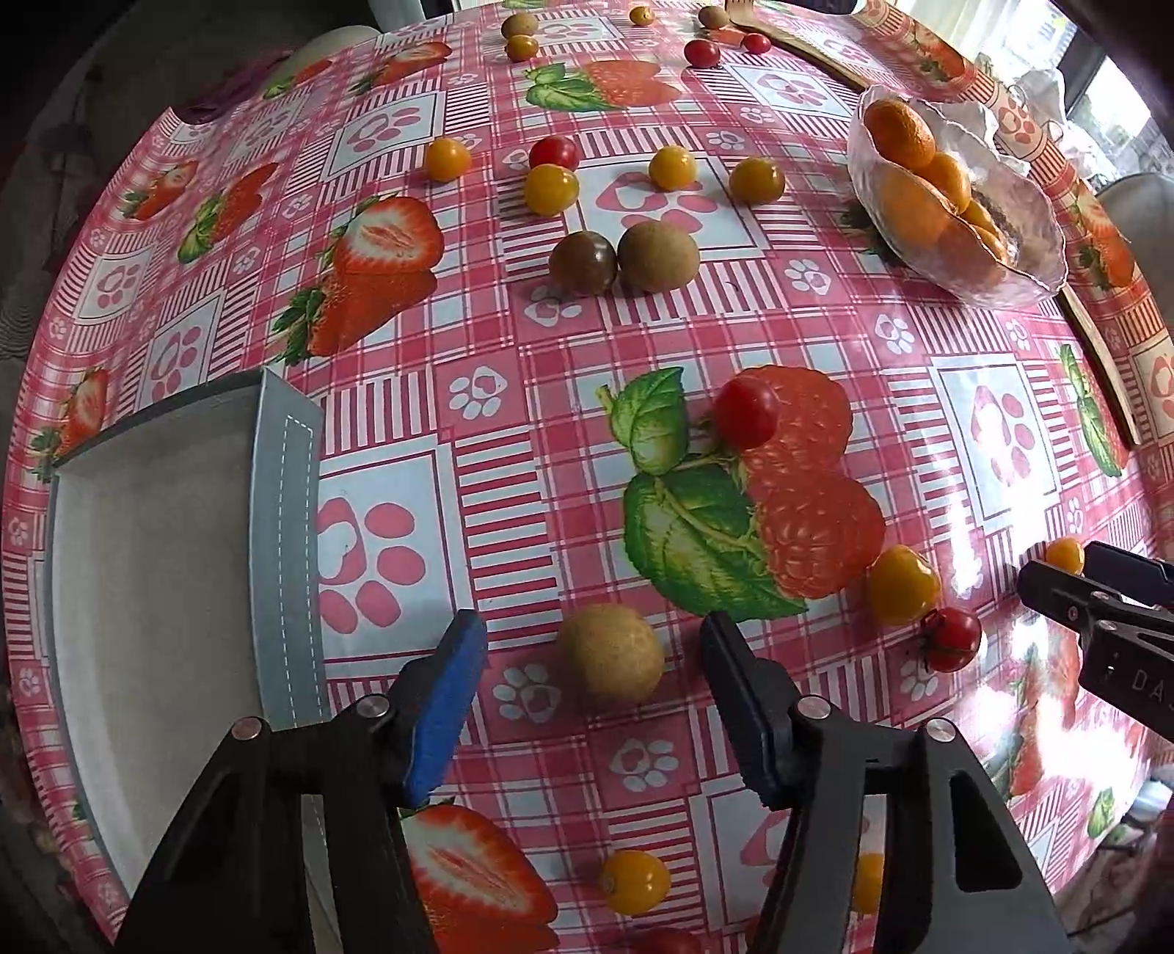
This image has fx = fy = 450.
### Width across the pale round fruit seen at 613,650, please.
22 mm.

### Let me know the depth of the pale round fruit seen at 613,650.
107 mm.

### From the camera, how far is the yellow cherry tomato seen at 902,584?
105 mm.

